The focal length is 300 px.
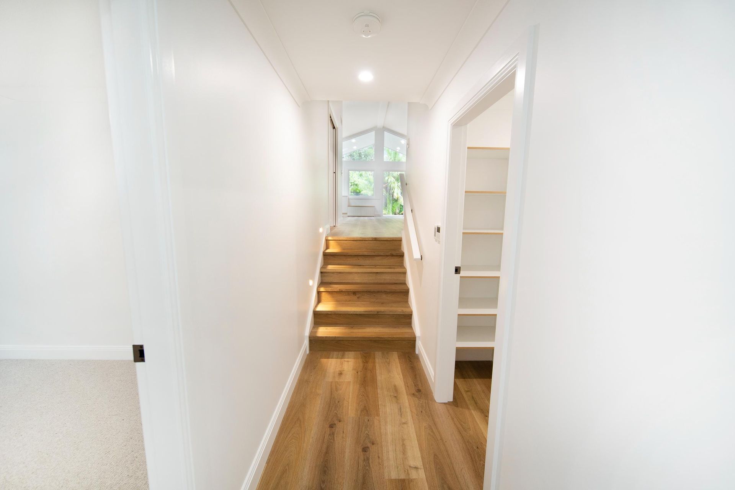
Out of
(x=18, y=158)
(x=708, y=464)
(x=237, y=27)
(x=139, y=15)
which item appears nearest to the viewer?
(x=708, y=464)

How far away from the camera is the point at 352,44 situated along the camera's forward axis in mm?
1728

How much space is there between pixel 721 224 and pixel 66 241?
374 cm

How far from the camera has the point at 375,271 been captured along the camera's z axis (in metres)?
3.60

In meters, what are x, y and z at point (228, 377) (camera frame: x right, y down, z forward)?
(-0.59, 0.56, 1.26)

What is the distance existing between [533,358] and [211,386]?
3.82 ft

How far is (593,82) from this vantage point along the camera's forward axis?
748 mm

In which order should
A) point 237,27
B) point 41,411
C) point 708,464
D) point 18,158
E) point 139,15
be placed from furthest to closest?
point 18,158, point 41,411, point 237,27, point 139,15, point 708,464

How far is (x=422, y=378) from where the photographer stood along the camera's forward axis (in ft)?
8.44

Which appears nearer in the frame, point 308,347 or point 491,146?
point 491,146

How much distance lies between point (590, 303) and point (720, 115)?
1.49ft

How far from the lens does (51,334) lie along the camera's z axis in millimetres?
2658

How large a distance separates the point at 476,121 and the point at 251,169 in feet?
6.20

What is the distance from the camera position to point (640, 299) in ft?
2.03

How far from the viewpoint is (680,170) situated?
1.78 ft

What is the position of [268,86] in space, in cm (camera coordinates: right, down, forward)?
(-58, -93, 174)

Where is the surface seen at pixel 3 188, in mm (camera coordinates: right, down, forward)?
(-2951, -459, 2398)

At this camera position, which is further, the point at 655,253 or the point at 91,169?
the point at 91,169

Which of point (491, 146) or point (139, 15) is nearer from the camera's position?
point (139, 15)

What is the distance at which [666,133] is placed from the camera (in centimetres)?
57

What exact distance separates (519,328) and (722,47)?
892 mm

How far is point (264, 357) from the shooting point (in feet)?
5.62

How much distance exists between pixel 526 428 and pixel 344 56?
2149 mm
